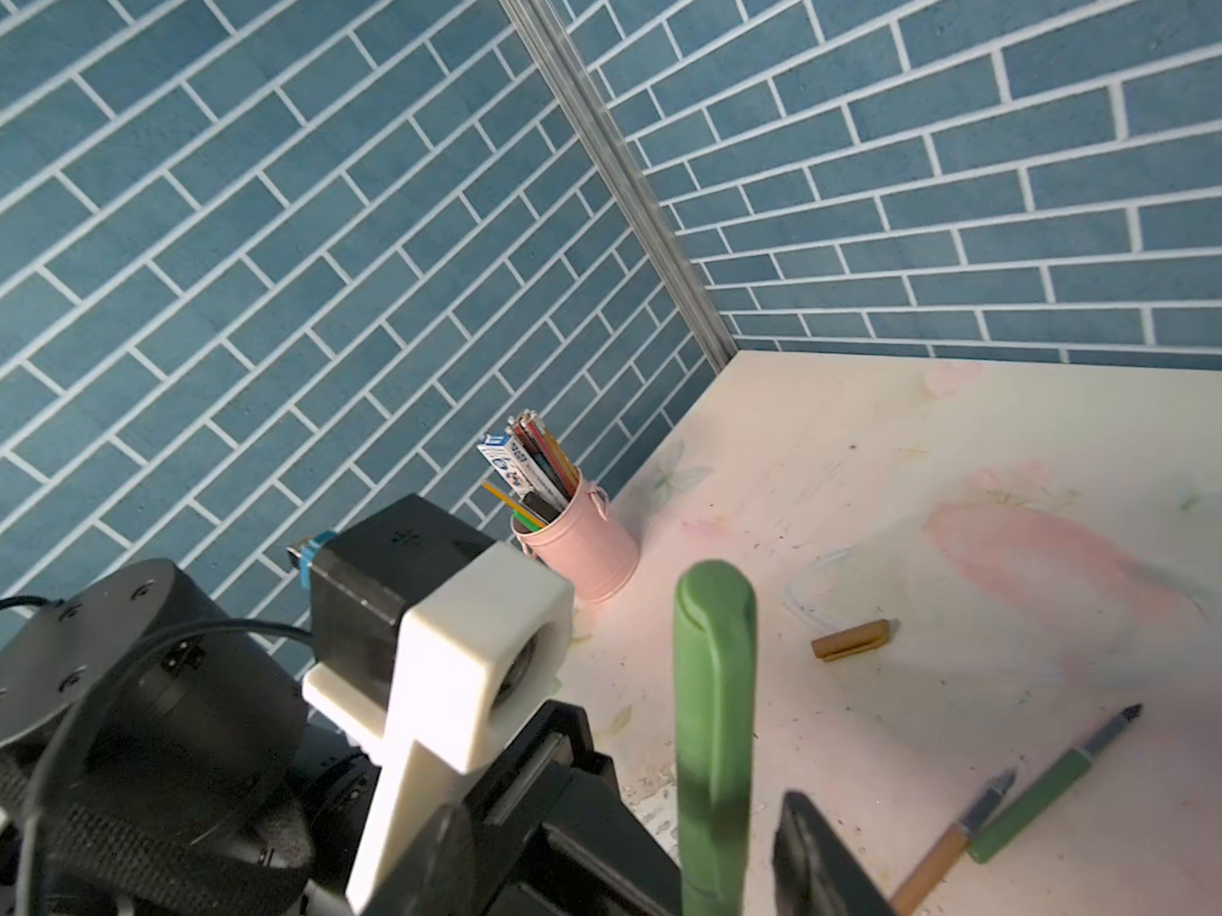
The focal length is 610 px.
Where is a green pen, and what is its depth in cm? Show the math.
Position in the image: (1063, 773)
Edge pixels: (972, 858), (1137, 704)
Size in the image = √((1137 - 972)² + (858 - 704)²) = 226 px
True size ≈ 12.4 cm
Distance = focal length · true size / size in the image = 610 · 12.4 / 226 = 33.5 cm
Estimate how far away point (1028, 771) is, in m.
0.354
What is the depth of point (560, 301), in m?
0.763
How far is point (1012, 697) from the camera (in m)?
0.383
